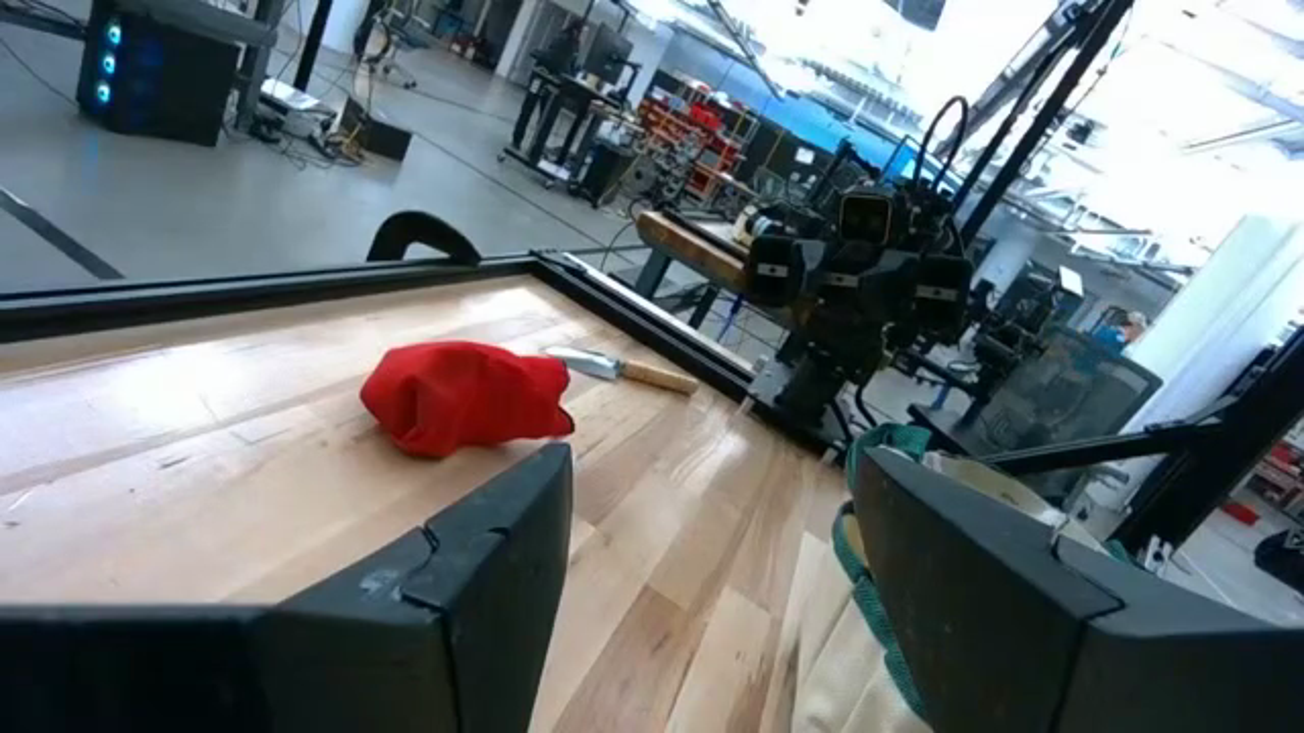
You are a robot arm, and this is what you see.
Input: Does the red glove measure less than 28 mm in width?
1) Yes 2) No
Output: 2)
Input: Does the red glove have to move farther from or closer to the camera to get to the wooden handle?
1) farther 2) closer
Output: 1)
Input: Which way, closer to the camera or farther from it, must the red glove be carried to arrive at the wooden-handled trowel?
1) closer 2) farther
Output: 2)
